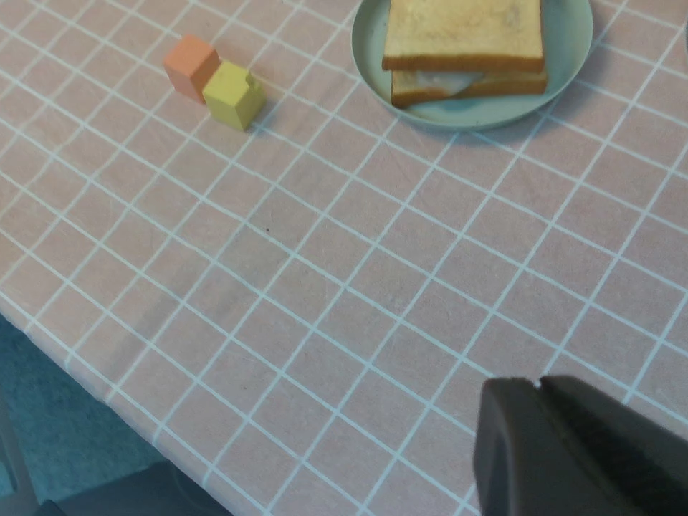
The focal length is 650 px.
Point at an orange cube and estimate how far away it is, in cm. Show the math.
Position in the image: (192, 59)
Endpoints: (178, 92), (203, 42)
Span in the image = √((203 - 178)² + (92 - 42)²) = 56 px
Real span ≈ 4.8 cm
Distance = focal length × real span / span in the image = 650 × 4.8 / 56 = 55.7 cm
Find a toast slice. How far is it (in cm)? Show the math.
Position in the image: (447, 34)
Endpoints: (386, 36), (541, 36)
Span in the image = 541 - 386 = 155 px
Real span ≈ 11.3 cm
Distance = focal length × real span / span in the image = 650 × 11.3 / 155 = 47.4 cm
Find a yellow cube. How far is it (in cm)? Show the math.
Position in the image: (233, 92)
Endpoints: (211, 79), (257, 113)
Span in the image = √((257 - 211)² + (113 - 79)²) = 57 px
Real span ≈ 4.7 cm
Distance = focal length × real span / span in the image = 650 × 4.7 / 57 = 53.6 cm
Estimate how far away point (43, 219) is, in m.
0.566
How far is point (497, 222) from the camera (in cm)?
47.6
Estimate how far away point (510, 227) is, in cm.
47.2
